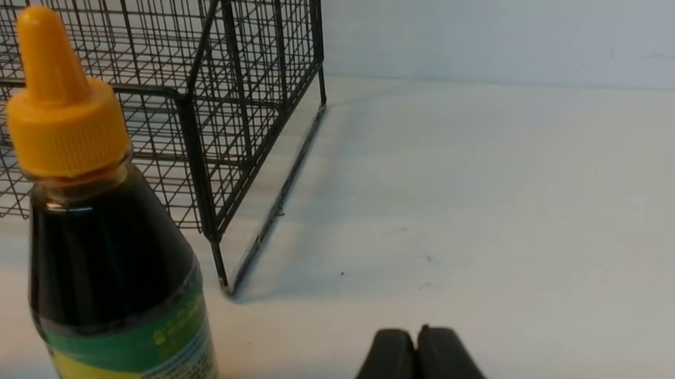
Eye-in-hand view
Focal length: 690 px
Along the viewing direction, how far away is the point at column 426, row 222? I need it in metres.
It's 0.411 m away.
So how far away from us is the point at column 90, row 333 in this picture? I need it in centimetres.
Approximately 22.7 cm.
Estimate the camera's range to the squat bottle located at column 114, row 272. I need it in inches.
Approximately 8.7 in.
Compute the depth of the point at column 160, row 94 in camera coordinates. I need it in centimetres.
Looks like 30.3 cm.
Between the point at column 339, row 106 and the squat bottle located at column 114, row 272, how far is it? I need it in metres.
The distance is about 0.352 m.
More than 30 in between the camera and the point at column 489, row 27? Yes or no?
no
